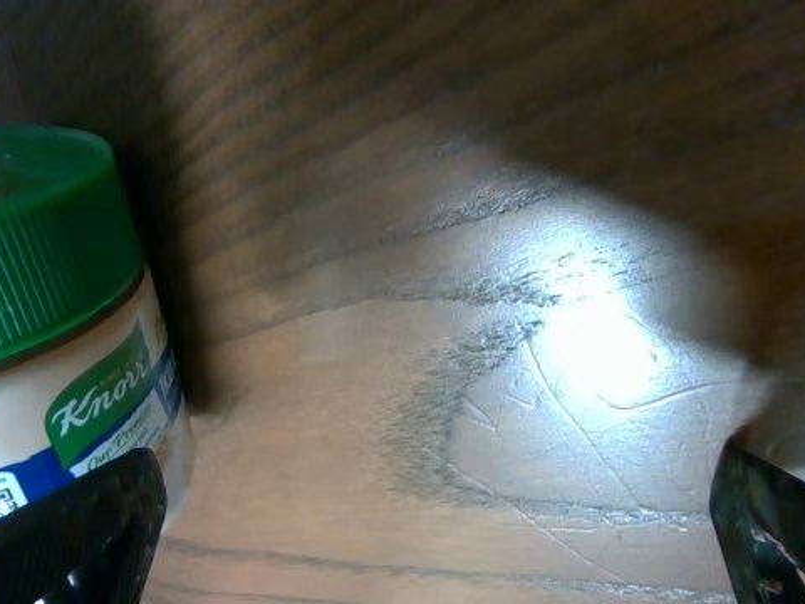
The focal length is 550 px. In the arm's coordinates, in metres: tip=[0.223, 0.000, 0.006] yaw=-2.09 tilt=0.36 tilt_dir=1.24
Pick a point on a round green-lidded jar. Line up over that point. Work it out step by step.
Round green-lidded jar: pixel (39, 380)
Going straight down, the gripper lands at: (467, 421)
Gap right in the picture: about -0.058 m
Gap up in the picture: about 0.025 m
Picture right, in the arm's axes = (cos(yaw), sin(yaw)) = (cos(-2.09), sin(-2.09)) = (-0.496, -0.868)
Picture up, in the arm's axes = (-sin(yaw), cos(yaw)) = (0.868, -0.496)
Move = gap right * picture right + gap up * picture up = -0.058 * (-0.496, -0.868) + 0.025 * (0.868, -0.496) = (0.050, 0.038) m
New position = tip + move = (0.223, 0.000) + (0.050, 0.038) = (0.273, 0.038) m
Distance to move = sqrt(0.050^2 + 0.038^2) = 0.063 m
Lined up to begin with (within 0.02 m)? 0.063 >= 0.02, so no
